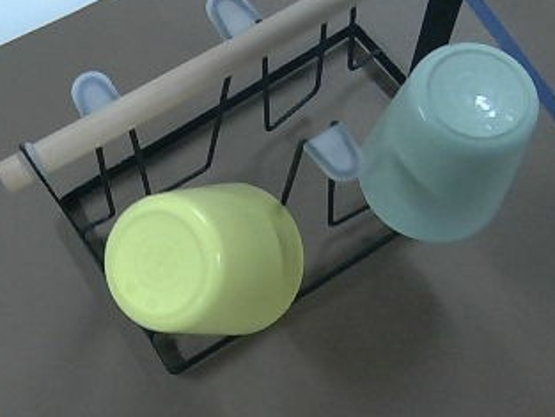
The estimated depth of the cup at (199, 259) from the camera is 342 mm.
The true width of the cup at (199, 259) is 63 mm.
Along its longest axis, the cup at (199, 259) measures 90 mm.
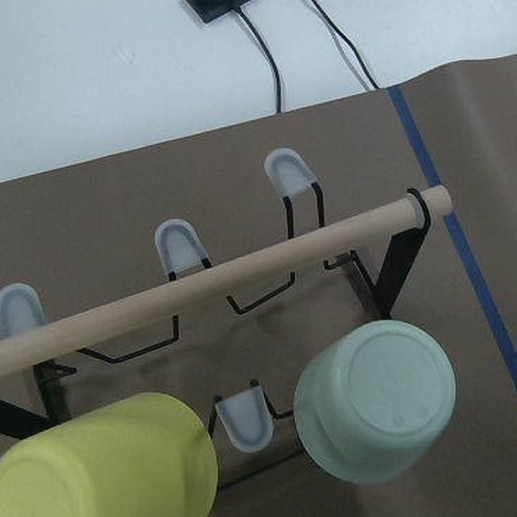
The estimated depth of the cup at (375, 397) from the camera is 266 mm.
